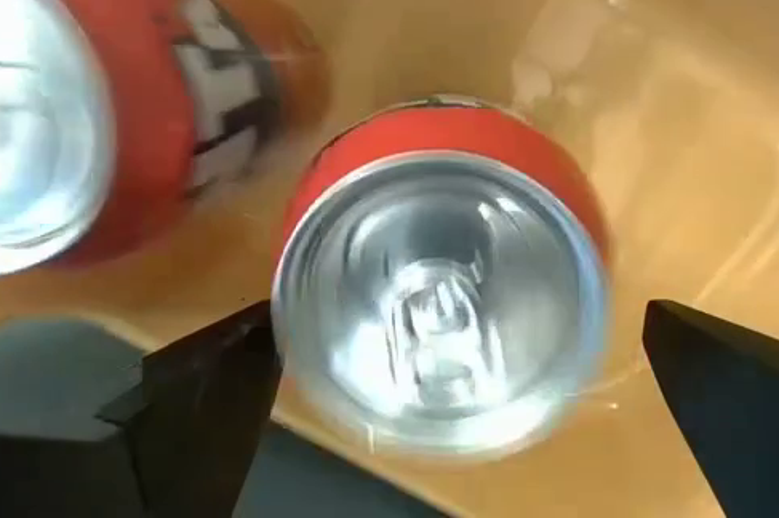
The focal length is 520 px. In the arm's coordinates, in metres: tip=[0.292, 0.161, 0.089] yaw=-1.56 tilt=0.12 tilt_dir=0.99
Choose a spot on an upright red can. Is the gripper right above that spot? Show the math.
Upright red can: at (440, 310)
Where the gripper would land: (475, 325)
Offset right in the image ~ -0.006 m
Offset up in the image ~ 0.014 m
Image right, in the arm's axes = (cos(yaw), sin(yaw)) = (cos(-1.56), sin(-1.56)) = (0.011, -1.000)
Image up, in the arm's axes = (-sin(yaw), cos(yaw)) = (1.000, 0.011)
Move = offset right * image right + offset up * image up = -0.006 * (0.011, -1.000) + 0.014 * (1.000, 0.011) = (0.014, 0.006) m
New position = tip + move = (0.292, 0.161) + (0.014, 0.006) = (0.306, 0.167) m
Distance to move = sqrt(0.014**2 + 0.006**2) = 0.015 m
Lined up (within 0.02 m)? 0.015 < 0.02, so yes
